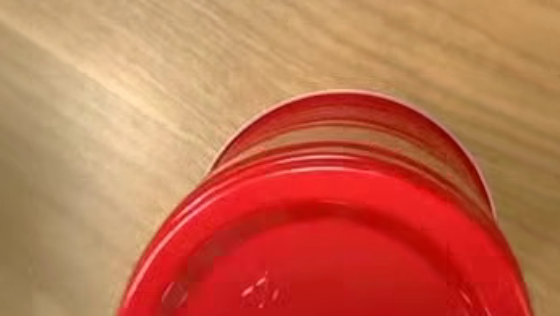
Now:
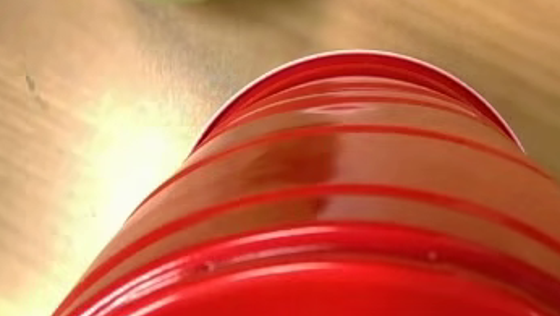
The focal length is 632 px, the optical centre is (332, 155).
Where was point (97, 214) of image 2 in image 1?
out of view
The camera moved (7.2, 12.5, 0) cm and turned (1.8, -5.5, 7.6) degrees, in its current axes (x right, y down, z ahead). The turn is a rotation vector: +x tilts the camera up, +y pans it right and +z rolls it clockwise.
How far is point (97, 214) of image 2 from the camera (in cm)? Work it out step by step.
Same point in image 1: out of view, so can't triangulate
Estimated depth ≈ 20.4 cm
